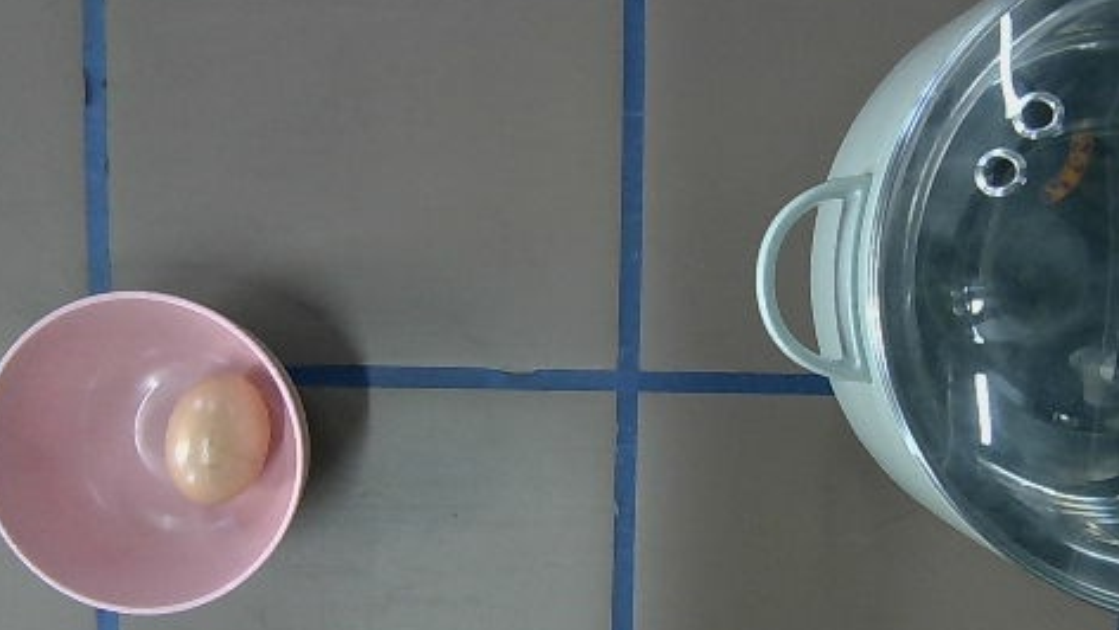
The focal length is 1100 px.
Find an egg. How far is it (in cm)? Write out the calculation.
Pixel: (219, 439)
Endpoints: (173, 483), (264, 393)
Span in the image = sqrt((264 - 173)^2 + (483 - 393)^2) = 128 px
Physical span ≈ 5.4 cm
Distance = focal length * physical span / span in the image = 1100 * 5.4 / 128 = 46.4 cm
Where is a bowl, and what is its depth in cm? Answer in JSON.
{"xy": [77, 517], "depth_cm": 47.7}
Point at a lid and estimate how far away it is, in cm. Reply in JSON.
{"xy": [1094, 339], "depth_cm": 46.0}
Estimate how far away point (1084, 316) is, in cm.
45.7
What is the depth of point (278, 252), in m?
0.499
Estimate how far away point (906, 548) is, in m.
0.516
